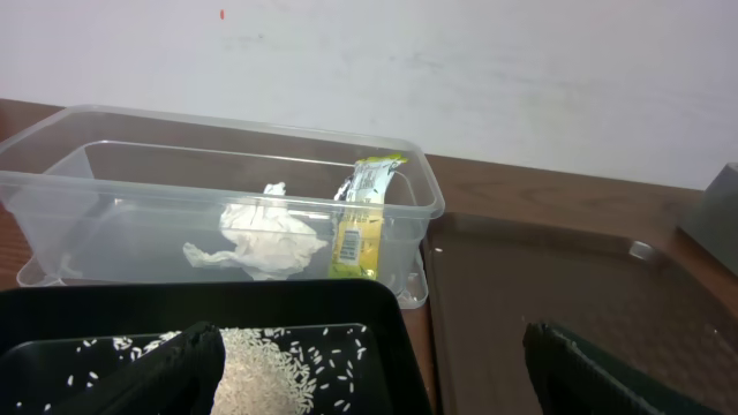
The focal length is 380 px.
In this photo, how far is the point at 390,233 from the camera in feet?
0.929

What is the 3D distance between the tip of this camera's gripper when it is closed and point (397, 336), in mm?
179

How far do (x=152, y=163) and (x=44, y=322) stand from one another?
0.179m

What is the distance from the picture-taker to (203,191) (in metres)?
0.251

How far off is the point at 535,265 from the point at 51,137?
1.529 ft

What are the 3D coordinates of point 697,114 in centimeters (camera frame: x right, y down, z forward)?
(51.1, -14.7, 58.2)

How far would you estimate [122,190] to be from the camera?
244 millimetres

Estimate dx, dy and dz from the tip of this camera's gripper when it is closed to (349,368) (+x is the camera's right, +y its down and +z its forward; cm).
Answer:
(-1.5, 8.0, 17.1)

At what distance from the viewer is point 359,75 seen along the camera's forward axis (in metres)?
0.543

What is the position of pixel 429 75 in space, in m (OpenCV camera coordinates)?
(0.084, -0.194, 0.545)

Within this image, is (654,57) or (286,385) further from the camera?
(654,57)

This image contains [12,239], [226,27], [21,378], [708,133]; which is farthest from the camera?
[708,133]

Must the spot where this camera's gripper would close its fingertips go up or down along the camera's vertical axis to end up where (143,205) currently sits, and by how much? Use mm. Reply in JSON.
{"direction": "up", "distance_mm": 35}

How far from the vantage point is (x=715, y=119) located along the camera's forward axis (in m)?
0.586

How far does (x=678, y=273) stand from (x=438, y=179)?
299 millimetres

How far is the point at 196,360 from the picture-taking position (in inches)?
3.30

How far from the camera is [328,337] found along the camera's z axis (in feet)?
0.939

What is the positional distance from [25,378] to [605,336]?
43.4 centimetres

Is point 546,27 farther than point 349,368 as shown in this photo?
Yes

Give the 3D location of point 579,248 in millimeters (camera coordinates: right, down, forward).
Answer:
(246, 48, 442)

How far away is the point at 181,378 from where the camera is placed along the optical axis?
0.254 feet

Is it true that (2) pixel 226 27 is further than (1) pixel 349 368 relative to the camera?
Yes

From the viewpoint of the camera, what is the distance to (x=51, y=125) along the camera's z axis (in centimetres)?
30.6

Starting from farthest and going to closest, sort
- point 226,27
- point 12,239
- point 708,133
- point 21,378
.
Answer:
point 708,133 → point 226,27 → point 12,239 → point 21,378

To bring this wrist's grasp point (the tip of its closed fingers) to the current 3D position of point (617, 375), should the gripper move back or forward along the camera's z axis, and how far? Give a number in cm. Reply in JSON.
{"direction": "back", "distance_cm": 3.0}

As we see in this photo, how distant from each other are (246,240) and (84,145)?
0.656 feet

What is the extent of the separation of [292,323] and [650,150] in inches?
25.30
